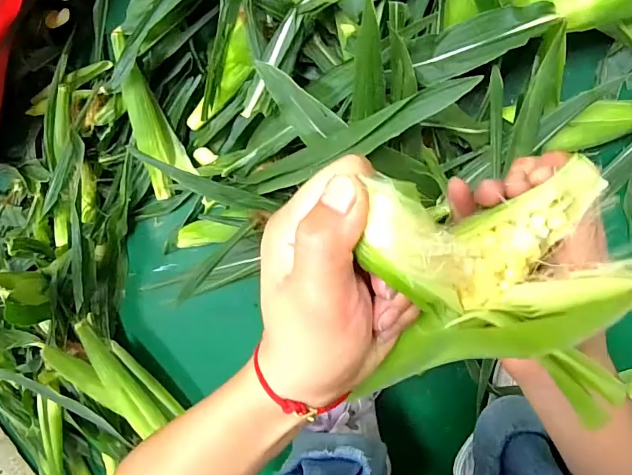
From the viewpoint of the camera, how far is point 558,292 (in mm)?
180

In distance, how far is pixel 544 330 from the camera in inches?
6.74

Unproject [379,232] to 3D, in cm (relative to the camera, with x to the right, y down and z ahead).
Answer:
(2.3, -0.2, 16.7)

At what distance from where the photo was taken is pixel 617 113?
1.317 feet

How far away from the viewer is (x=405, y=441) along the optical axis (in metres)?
0.554

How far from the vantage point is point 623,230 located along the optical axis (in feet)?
1.477

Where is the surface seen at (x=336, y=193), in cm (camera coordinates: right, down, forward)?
(0.7, -1.6, 16.5)

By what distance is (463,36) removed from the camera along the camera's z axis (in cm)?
36.4

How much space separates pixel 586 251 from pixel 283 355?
0.147 meters

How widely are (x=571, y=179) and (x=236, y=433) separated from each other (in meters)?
0.201

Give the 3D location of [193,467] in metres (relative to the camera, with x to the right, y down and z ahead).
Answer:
(-0.073, 0.125, 0.233)

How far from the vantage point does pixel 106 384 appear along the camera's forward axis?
0.530m

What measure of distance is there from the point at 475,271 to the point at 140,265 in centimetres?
48.2

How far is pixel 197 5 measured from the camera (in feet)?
1.507

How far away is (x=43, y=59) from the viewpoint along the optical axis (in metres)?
0.510
